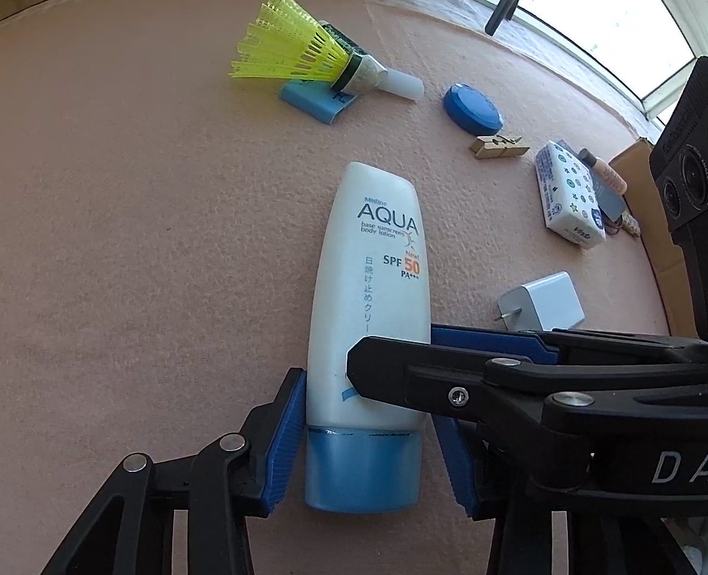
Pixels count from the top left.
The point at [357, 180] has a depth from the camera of 14.5 centimetres.
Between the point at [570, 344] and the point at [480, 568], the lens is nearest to the point at [570, 344].
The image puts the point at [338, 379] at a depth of 11.0 centimetres.
